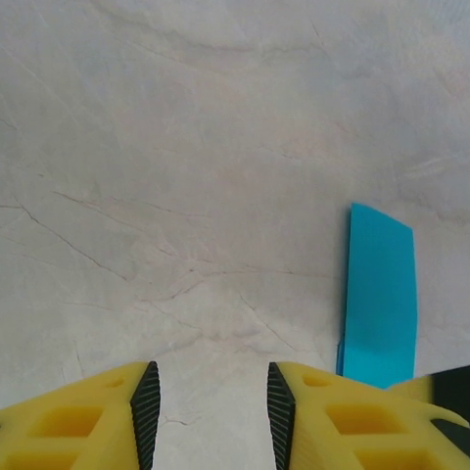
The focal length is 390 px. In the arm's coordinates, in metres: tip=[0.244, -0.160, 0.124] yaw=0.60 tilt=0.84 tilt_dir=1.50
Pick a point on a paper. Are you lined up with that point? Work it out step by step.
Paper: at (379, 299)
Where the gripper would land if lowered vertically: (80, 343)
Gap right in the picture ~ 0.232 m
Gap up in the picture ~ 0.020 m
Picture right, in the arm's axes = (cos(yaw), sin(yaw)) = (cos(0.60), sin(0.60)) = (0.825, 0.565)
Picture up, in the arm's axes = (-sin(yaw), cos(yaw)) = (-0.565, 0.825)
Move = gap right * picture right + gap up * picture up = 0.232 * (0.825, 0.565) + 0.020 * (-0.565, 0.825) = (0.180, 0.148) m
Goal = tip + move = (0.244, -0.160) + (0.180, 0.148) = (0.424, -0.012) m
Distance to move = sqrt(0.180**2 + 0.148**2) = 0.233 m
Lined up (within 0.02 m)? 0.233 >= 0.02, so no
